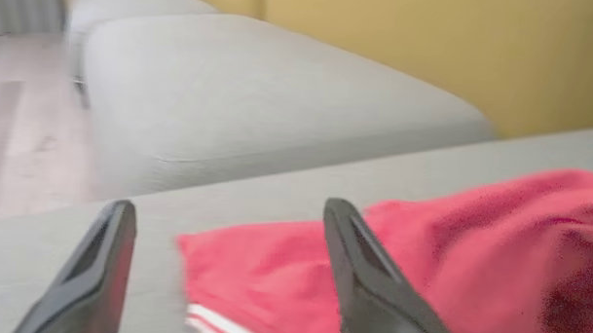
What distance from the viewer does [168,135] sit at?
60.6 cm

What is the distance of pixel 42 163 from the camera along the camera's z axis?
128.3 centimetres

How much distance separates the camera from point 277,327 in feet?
0.712

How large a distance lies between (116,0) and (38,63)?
79.1 centimetres

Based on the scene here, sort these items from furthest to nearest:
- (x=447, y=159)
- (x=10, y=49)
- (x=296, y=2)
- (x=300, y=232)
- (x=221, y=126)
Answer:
(x=10, y=49) > (x=296, y=2) > (x=221, y=126) > (x=447, y=159) > (x=300, y=232)

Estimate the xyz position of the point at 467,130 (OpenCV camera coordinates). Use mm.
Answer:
(249, -52, 741)

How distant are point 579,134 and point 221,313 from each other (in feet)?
1.669

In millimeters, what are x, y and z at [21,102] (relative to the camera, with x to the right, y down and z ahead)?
(-1084, -256, 1757)

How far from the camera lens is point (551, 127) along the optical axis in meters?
0.767

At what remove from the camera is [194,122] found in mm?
630

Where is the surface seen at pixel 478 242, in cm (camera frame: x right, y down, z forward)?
(6.9, 3.0, 19.3)

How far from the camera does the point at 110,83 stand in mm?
864

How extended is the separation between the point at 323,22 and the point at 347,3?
126 mm

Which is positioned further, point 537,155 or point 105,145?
point 105,145

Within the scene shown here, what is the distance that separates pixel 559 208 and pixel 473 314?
0.157ft

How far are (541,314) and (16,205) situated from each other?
1166 millimetres

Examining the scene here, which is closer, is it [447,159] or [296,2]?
[447,159]

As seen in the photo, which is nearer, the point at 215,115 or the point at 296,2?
the point at 215,115

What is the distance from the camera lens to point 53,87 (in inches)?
77.68

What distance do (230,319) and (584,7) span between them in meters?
0.697

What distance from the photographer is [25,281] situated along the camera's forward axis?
0.277 metres

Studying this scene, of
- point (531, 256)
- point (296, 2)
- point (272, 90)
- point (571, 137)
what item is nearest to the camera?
point (531, 256)

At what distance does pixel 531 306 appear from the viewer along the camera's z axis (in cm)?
17.3
